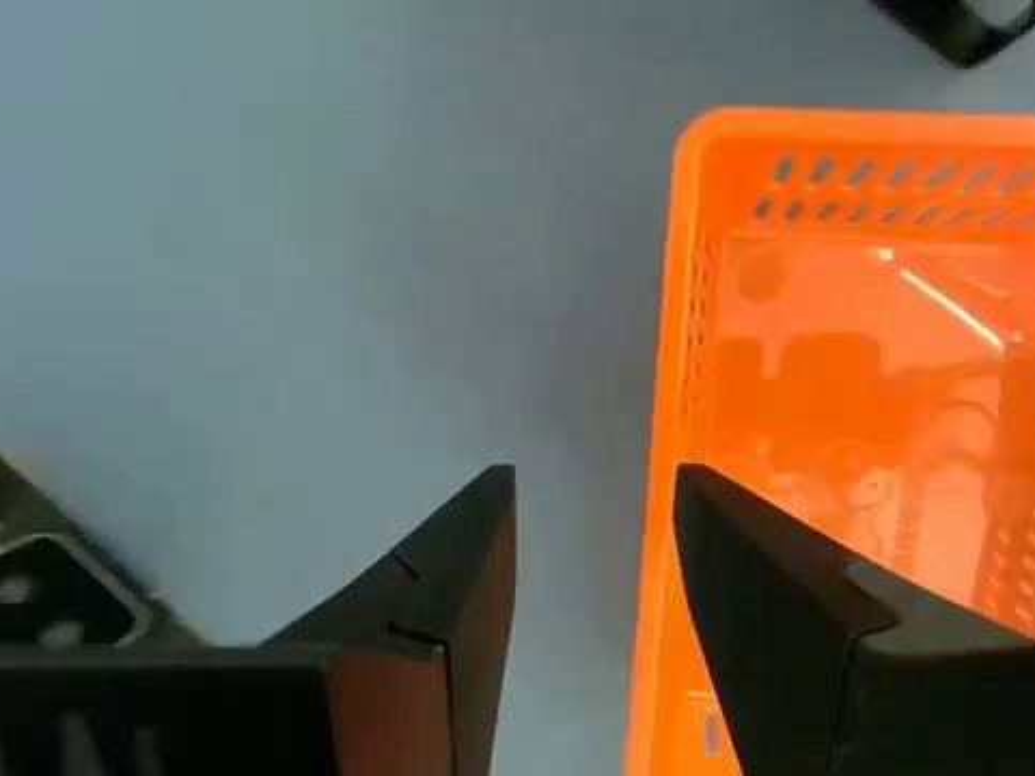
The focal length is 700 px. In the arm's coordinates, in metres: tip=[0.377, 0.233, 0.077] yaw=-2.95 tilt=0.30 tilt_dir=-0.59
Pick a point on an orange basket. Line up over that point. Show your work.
Orange basket: at (949, 315)
Where the gripper would land: (652, 418)
Error right in the image: about 0.071 m
Error up in the image: about 0.028 m
Image right, in the arm's axes = (cos(yaw), sin(yaw)) = (cos(-2.95), sin(-2.95)) = (-0.982, -0.190)
Image up, in the arm's axes = (-sin(yaw), cos(yaw)) = (0.190, -0.982)
Move = error right * image right + error up * image up = 0.071 * (-0.982, -0.190) + 0.028 * (0.190, -0.982) = (-0.064, -0.041) m
New position = tip + move = (0.377, 0.233) + (-0.064, -0.041) = (0.313, 0.192) m
Distance to move = sqrt((-0.064)^2 + (-0.041)^2) = 0.076 m
Lined up before moving (within 0.02 m)? 0.076 >= 0.02, so no
